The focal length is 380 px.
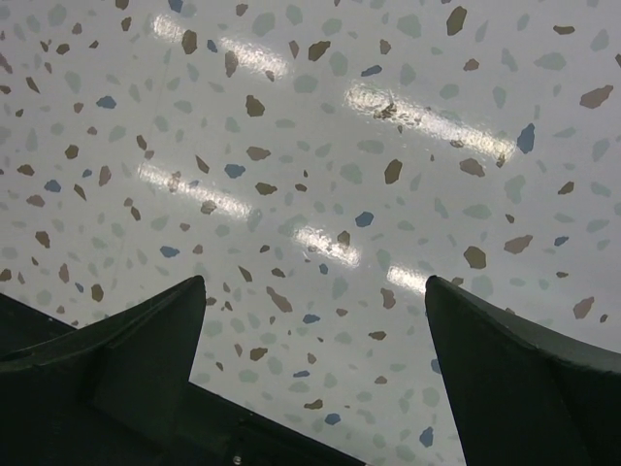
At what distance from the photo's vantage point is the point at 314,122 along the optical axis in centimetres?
31.4

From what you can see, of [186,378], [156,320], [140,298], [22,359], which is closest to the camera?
[22,359]

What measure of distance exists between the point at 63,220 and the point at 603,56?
482mm

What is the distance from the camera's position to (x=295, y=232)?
336 mm

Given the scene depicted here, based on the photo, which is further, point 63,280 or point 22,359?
point 63,280

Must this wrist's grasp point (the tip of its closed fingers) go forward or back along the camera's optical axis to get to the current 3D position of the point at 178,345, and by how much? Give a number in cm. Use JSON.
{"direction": "back", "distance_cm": 3.0}

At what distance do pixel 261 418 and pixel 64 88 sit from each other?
0.36 m

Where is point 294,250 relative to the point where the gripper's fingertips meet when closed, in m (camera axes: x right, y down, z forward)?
(-0.020, -0.007, 0.190)

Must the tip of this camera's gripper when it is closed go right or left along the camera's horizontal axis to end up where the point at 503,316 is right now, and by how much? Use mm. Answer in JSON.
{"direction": "right", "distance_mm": 51}

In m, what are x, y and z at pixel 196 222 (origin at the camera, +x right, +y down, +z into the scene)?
(-0.112, -0.015, 0.351)

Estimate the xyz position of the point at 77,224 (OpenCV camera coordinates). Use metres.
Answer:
(-0.238, -0.014, 0.374)

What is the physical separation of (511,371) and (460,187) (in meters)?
0.24

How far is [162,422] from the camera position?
10.9 cm

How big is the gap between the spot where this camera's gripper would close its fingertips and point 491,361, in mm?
72

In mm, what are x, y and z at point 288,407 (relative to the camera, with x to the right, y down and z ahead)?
(-29, 165, 372)

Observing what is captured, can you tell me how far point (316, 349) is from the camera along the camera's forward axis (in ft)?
1.16

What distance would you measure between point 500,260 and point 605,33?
17.7 centimetres

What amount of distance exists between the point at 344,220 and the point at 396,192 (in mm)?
49

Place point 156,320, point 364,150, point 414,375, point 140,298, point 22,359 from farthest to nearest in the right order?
1. point 140,298
2. point 414,375
3. point 364,150
4. point 156,320
5. point 22,359

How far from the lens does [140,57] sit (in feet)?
1.08

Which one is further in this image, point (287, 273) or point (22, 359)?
point (287, 273)

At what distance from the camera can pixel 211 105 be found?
0.33 meters

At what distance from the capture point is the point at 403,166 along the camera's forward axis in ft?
1.01

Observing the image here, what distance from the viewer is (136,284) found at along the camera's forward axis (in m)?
0.38

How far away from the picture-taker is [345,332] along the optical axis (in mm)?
346

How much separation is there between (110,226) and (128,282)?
58 millimetres
